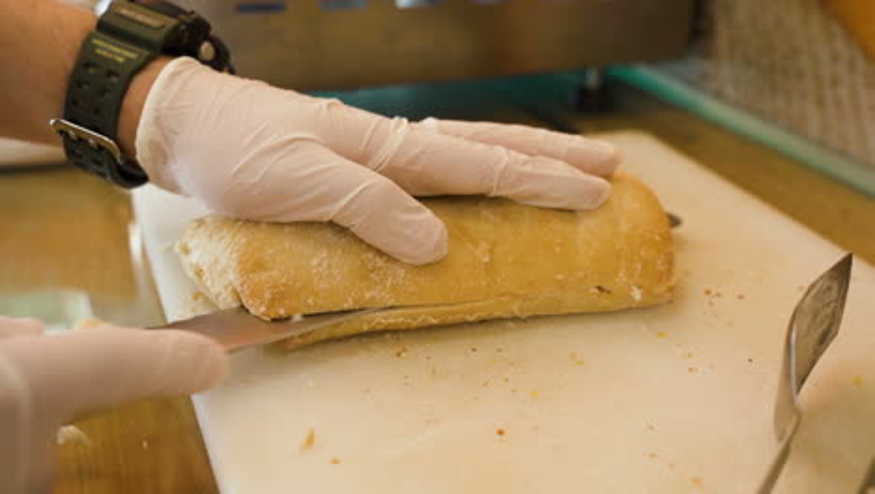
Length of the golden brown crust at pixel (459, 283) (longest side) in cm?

17.8

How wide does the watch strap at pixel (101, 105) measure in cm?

2.1

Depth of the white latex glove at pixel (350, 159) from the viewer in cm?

43.7

